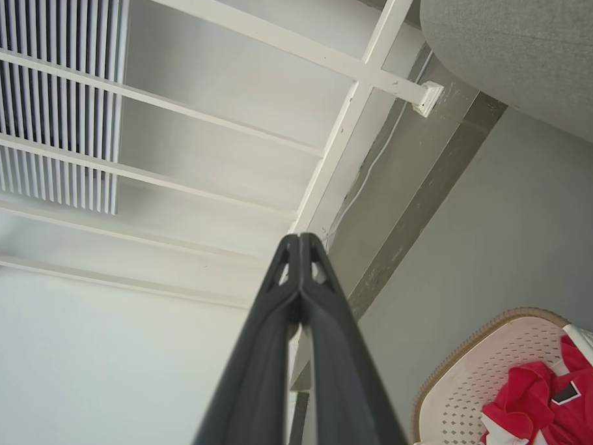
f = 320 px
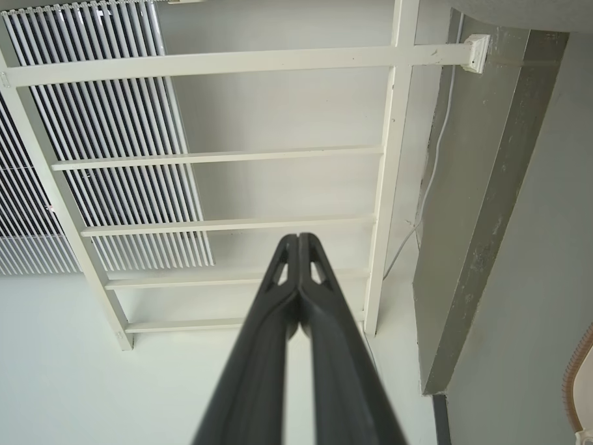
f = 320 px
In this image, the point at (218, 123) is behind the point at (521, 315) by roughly 26.6 cm.
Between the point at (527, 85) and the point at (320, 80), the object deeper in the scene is the point at (320, 80).
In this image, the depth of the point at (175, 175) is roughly 80.9 cm.
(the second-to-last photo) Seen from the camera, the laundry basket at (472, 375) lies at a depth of 43.0 cm.
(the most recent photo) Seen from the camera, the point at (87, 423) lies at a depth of 101.0 cm.
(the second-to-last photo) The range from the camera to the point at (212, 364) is 101.9 cm.
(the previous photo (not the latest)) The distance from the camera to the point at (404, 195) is 72.5 cm.
